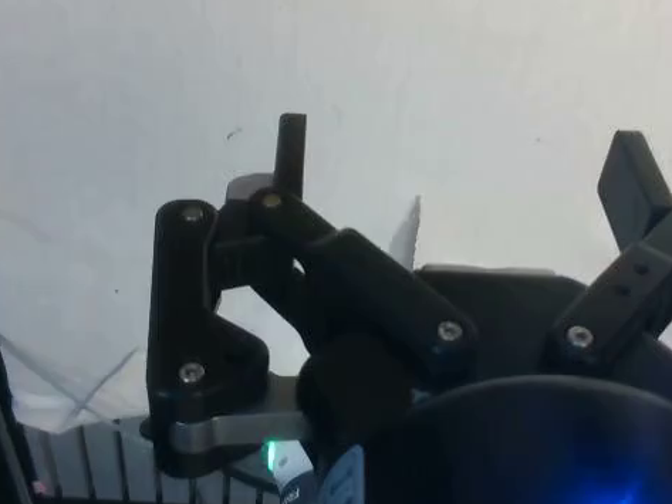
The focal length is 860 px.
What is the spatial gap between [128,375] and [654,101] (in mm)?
537

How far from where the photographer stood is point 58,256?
0.735m

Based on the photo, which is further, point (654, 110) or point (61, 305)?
point (61, 305)

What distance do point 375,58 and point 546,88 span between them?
0.121 meters

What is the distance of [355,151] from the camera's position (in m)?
0.649

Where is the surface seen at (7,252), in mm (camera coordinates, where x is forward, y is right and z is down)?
(732, -278, 0)

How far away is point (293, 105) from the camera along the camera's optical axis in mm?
623

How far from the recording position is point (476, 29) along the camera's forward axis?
57.6 centimetres

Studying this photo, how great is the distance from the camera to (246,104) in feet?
2.044

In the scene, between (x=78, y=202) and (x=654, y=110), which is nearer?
(x=654, y=110)

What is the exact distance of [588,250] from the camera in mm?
711

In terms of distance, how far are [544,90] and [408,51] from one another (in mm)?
100

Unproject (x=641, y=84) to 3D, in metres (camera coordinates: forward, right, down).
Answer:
(0.601, 0.209, -0.115)

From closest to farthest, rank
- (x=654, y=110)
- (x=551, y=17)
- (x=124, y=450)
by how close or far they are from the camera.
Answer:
(x=551, y=17)
(x=654, y=110)
(x=124, y=450)

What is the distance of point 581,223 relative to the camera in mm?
692

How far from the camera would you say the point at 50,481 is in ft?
3.222

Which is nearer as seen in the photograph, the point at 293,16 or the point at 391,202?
the point at 293,16

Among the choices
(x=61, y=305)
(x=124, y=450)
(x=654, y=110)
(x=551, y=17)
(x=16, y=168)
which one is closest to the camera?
(x=551, y=17)

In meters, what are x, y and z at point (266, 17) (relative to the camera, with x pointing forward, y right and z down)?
(0.576, -0.046, -0.155)

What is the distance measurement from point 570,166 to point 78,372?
1.650ft

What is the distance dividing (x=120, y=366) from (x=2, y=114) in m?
0.294

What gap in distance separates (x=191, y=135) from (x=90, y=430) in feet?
1.372

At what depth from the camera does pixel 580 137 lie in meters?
0.633
